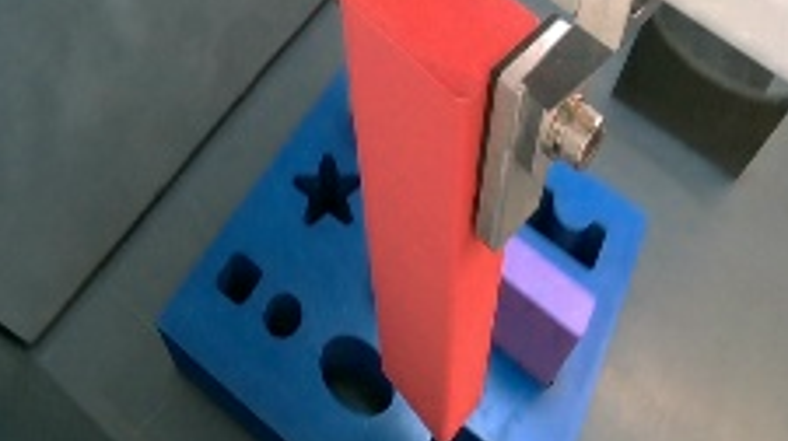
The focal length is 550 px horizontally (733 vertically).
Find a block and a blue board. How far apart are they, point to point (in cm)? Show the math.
Block: pixel (541, 309), depth: about 28.3 cm
Blue board: pixel (278, 323), depth: about 34.3 cm
Gap across the image: about 14.9 cm
Depth gap = 34.3 - 28.3 = 6.0 cm
Distance = sqrt(gap across the image^2 + depth gap^2) = sqrt(14.9^2 + 6.0^2) = 16.1 cm
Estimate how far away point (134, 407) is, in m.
0.340
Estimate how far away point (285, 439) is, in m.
0.293
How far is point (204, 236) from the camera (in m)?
0.392
